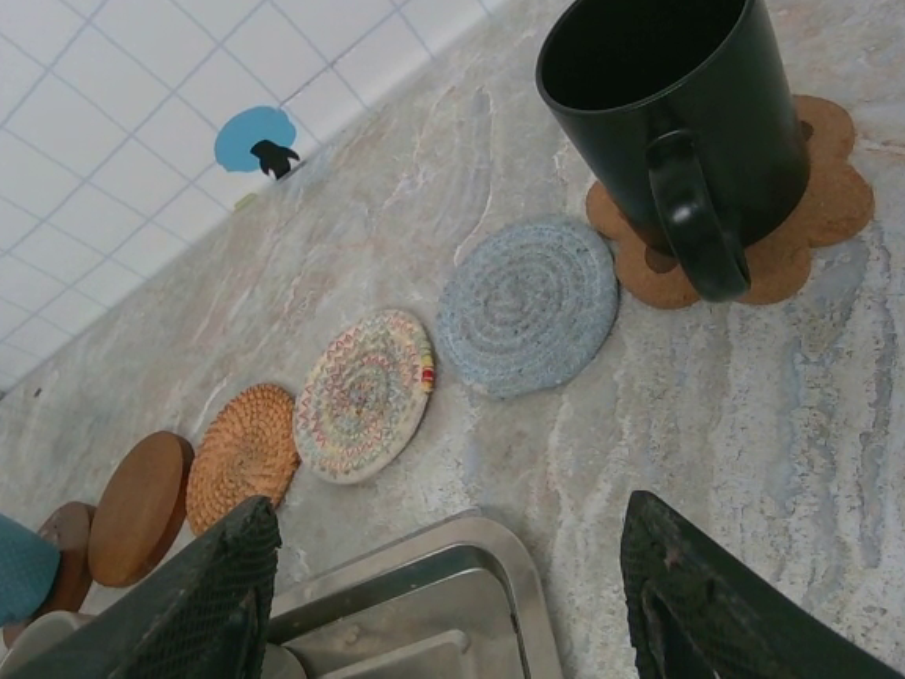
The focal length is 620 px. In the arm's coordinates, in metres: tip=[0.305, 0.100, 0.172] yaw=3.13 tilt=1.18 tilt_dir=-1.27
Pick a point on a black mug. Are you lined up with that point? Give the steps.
Black mug: at (684, 82)
Spot straight below the gripper: (740, 642)
Offset right in the image ≈ 0.049 m (measured in the arm's xy plane; from this camera angle, the point appears left of the landing spot)
Offset up in the image ≈ 0.142 m
Image right, in the arm's axes = (cos(yaw), sin(yaw)) = (cos(3.13), sin(3.13)) = (-1.000, 0.012)
Image up, in the arm's axes = (-sin(yaw), cos(yaw)) = (-0.012, -1.000)
Move = offset right * image right + offset up * image up = 0.049 * (-1.000, 0.012) + 0.142 * (-0.012, -1.000) = (-0.051, -0.141) m
Goal = tip + move = (0.305, 0.100) + (-0.051, -0.141) = (0.254, -0.041) m
Length of the move = sqrt((-0.051)^2 + (-0.141)^2) = 0.150 m
Lined up (within 0.02 m)? 0.150 >= 0.02, so no
